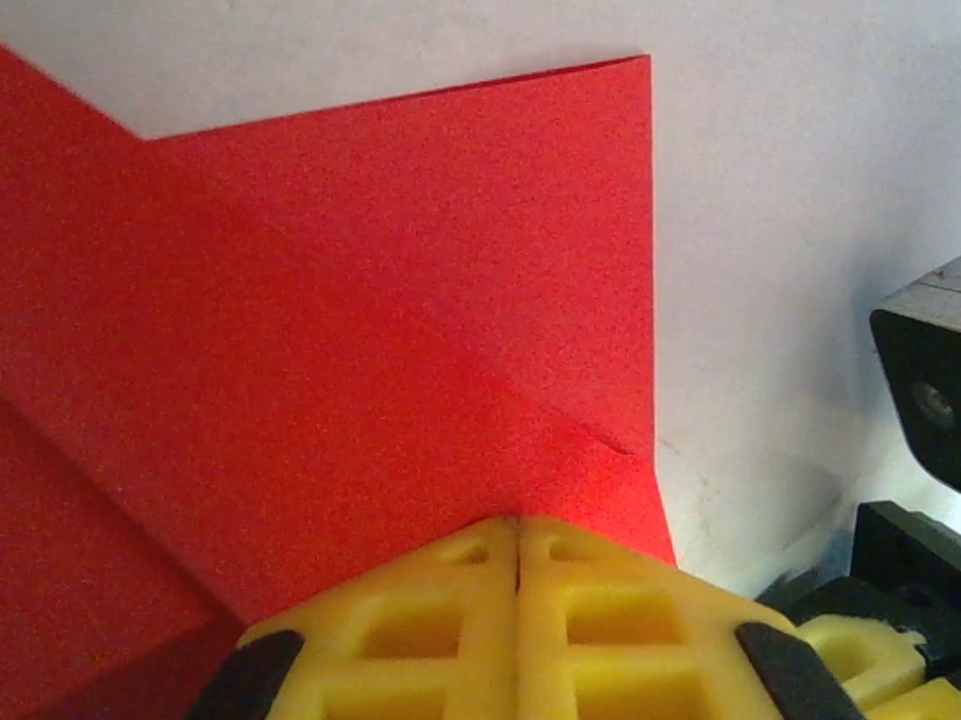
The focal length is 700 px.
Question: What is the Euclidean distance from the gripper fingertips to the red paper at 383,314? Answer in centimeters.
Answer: 4.3 cm

